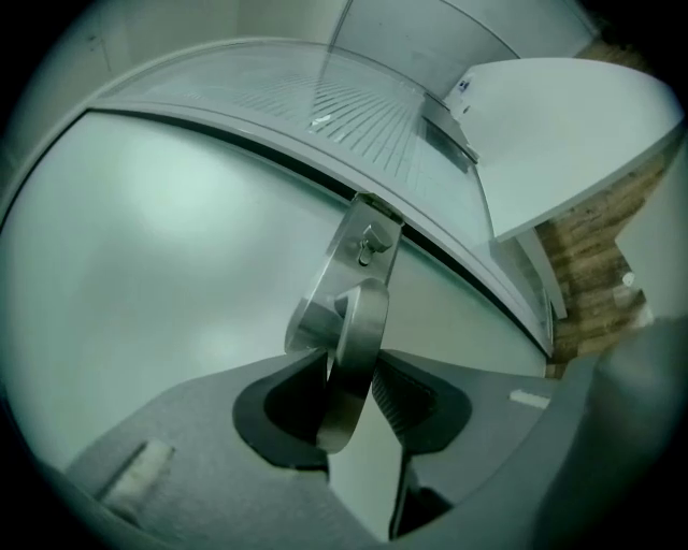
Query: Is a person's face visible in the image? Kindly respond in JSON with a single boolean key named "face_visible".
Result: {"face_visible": false}
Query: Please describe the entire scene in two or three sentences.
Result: The wide-angle view shows a grey gripper with black pads grasping a silver-coloured metal handle on a broad, pale panel. Beyond the panel is a light-coloured frame with a transparent, glass-like surface marked by parallel lines. On the right, there are a white panel and a brown wood-look floor.
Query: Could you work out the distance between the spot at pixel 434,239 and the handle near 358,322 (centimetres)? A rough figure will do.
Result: I'd say 17 centimetres.
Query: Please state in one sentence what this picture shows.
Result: A gripper with dark pads is closed around a metal handle mounted on a large, pale, smooth panel.
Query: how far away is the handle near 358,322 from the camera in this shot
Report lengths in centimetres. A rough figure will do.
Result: Approximately 9 centimetres.
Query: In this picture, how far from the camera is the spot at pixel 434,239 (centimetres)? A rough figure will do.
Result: Close to 20 centimetres.
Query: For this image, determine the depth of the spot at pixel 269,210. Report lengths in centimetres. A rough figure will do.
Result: Estimated at 16 centimetres.
